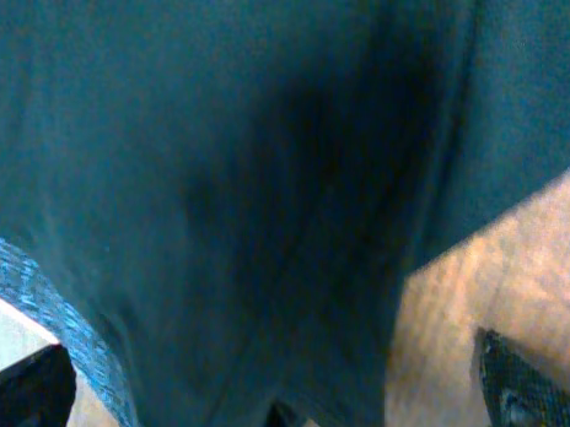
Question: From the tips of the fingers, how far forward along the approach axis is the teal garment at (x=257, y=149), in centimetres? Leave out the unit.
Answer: 3.7

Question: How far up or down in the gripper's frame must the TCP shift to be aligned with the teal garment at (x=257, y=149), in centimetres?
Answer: 4.3 up

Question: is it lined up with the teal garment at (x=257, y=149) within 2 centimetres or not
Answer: No.

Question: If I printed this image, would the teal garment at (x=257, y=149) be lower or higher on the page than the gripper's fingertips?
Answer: Higher.

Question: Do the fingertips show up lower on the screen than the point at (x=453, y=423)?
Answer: No.

